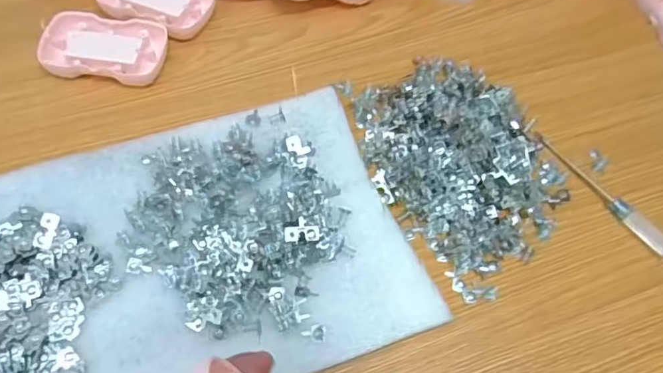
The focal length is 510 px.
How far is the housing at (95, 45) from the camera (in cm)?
38.3
